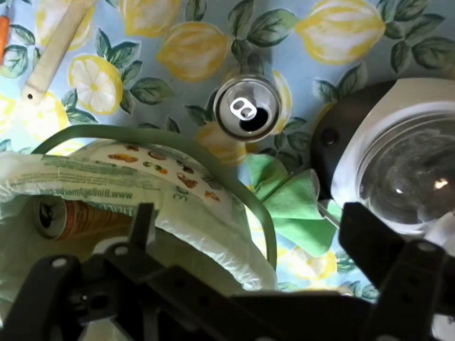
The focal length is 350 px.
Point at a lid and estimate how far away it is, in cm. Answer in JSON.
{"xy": [248, 97], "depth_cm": 27.6}
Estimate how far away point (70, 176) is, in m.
0.288
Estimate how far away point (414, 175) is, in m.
0.363
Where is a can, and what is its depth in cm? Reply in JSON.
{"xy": [66, 218], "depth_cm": 34.4}
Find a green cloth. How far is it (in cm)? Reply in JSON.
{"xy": [287, 194], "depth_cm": 42.6}
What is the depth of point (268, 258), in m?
0.348
